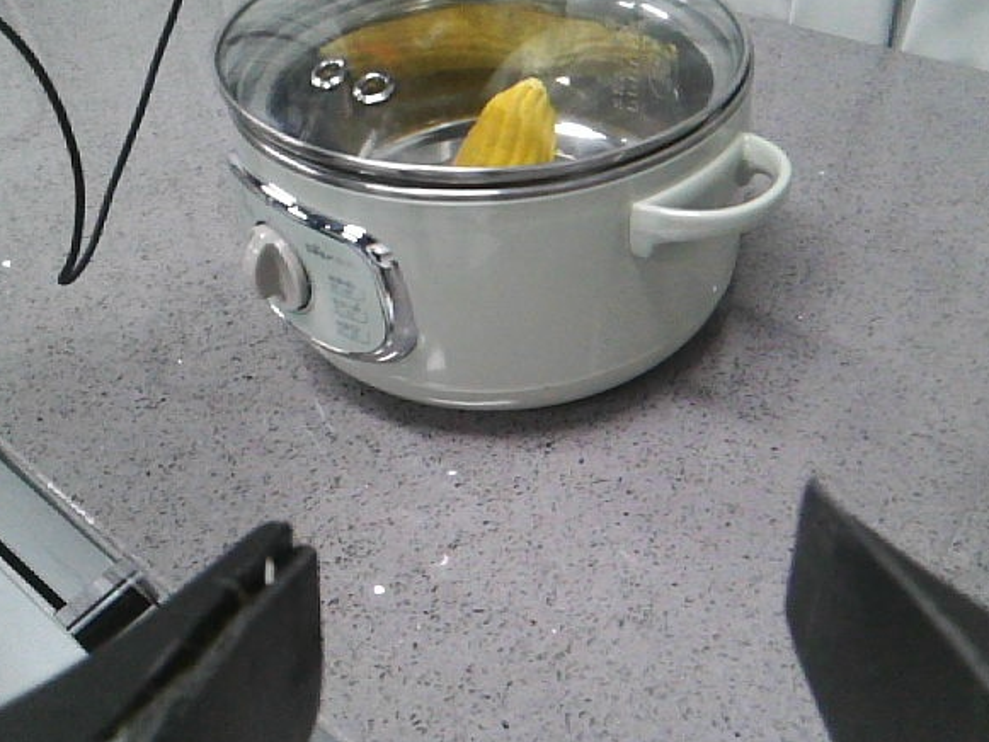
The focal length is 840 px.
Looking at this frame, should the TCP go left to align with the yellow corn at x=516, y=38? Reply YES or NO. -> YES
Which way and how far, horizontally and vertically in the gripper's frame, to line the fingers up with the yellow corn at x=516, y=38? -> 0.015 metres to the left / 0.067 metres up
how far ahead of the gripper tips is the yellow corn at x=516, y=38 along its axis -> around 0.410 metres
